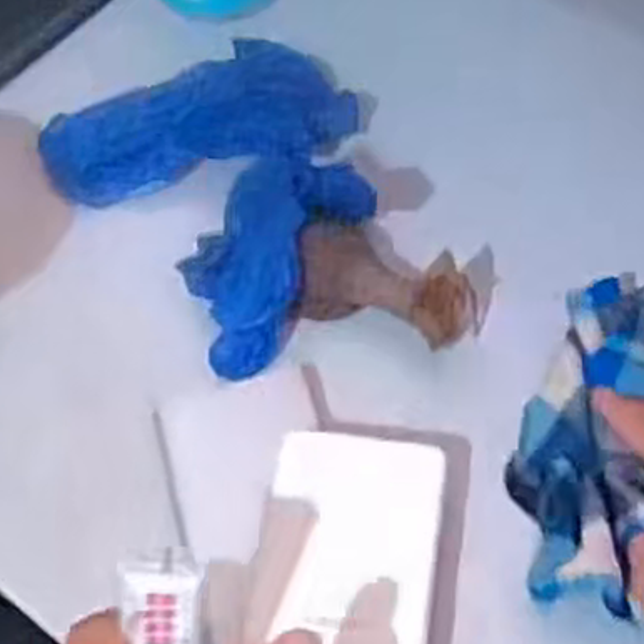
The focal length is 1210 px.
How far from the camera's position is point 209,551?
1.614 ft

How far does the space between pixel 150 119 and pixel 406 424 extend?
0.203m

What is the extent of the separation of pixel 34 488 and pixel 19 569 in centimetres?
3.5

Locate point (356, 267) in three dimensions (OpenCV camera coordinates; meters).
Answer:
(0.015, -0.025, 0.535)

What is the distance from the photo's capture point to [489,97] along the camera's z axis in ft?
1.967

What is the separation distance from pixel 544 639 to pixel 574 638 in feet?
0.037

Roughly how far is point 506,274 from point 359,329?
0.074 m

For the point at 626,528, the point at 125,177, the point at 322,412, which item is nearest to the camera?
the point at 626,528

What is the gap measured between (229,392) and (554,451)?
0.139m

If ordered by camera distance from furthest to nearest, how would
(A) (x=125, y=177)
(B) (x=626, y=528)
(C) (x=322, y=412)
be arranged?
(A) (x=125, y=177), (C) (x=322, y=412), (B) (x=626, y=528)

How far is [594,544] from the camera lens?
45.5 cm

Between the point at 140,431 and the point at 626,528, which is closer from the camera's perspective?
the point at 626,528

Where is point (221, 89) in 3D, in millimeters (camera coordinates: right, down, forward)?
(-50, -115, 587)

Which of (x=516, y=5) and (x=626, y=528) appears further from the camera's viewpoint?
(x=516, y=5)

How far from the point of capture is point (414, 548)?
0.464 m

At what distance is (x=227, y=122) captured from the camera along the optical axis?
582mm

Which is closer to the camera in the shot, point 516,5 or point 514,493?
point 514,493

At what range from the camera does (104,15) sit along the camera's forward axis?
655 millimetres

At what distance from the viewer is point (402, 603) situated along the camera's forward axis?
0.450 metres

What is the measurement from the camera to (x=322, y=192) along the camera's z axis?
0.525 meters

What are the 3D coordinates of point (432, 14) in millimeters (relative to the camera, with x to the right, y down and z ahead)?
(59, -164, 630)

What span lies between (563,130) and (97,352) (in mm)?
246

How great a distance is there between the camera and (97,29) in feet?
2.143
